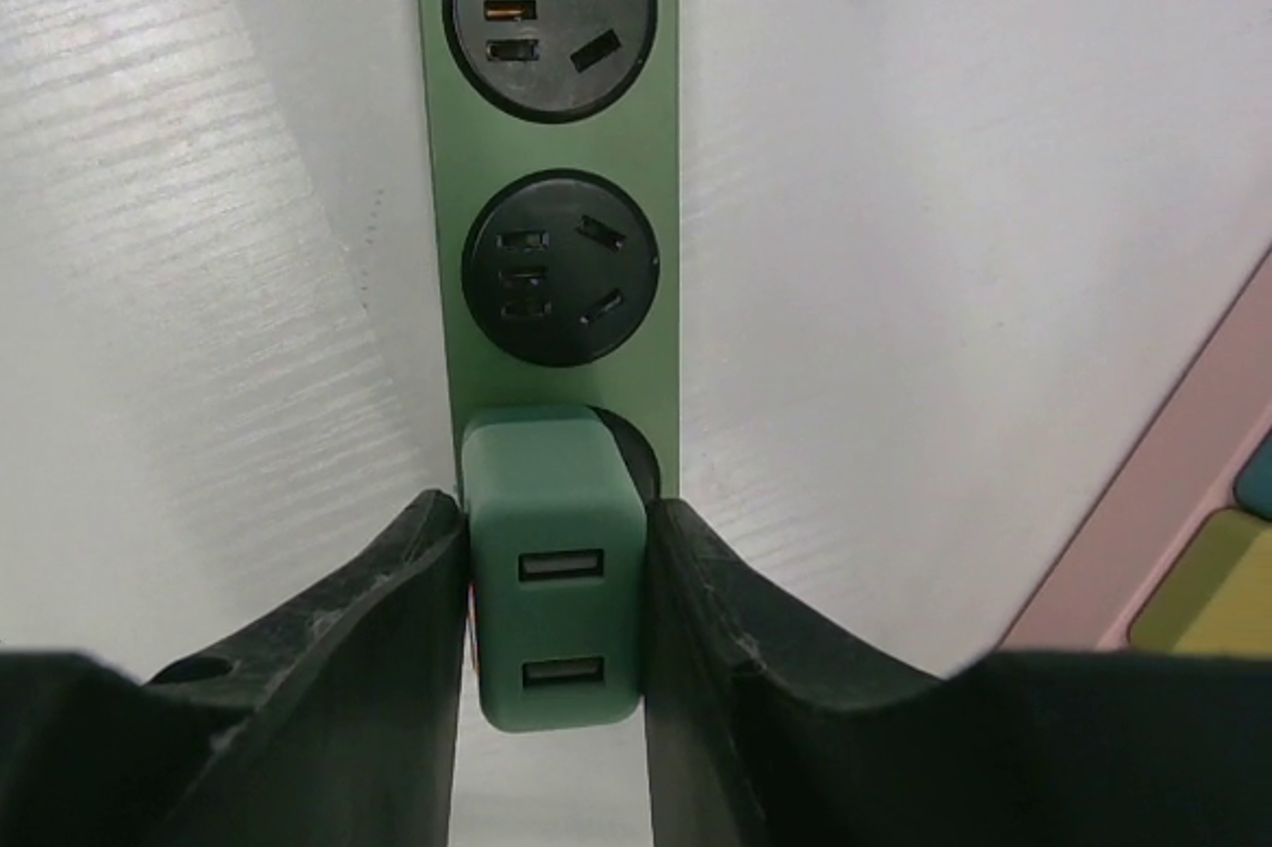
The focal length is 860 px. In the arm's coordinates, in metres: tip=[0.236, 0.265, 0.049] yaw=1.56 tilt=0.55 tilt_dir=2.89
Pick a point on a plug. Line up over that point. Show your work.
Plug: pixel (552, 597)
Going straight down, the gripper lands at: (555, 509)
Gap right in the image ~ -0.004 m
Gap up in the image ~ -0.001 m
Image right, in the arm's axes = (cos(yaw), sin(yaw)) = (cos(1.56), sin(1.56)) = (0.011, 1.000)
Image up, in the arm's axes = (-sin(yaw), cos(yaw)) = (-1.000, 0.011)
Move = gap right * image right + gap up * image up = -0.004 * (0.011, 1.000) + (-0.001) * (-1.000, 0.011) = (0.001, -0.004) m
Target = tip + move = (0.236, 0.265) + (0.001, -0.004) = (0.237, 0.261) m
Distance to move = sqrt(0.001**2 + (-0.004)**2) = 0.004 m
Lined up already (within 0.02 m)? 0.004 < 0.02, so yes
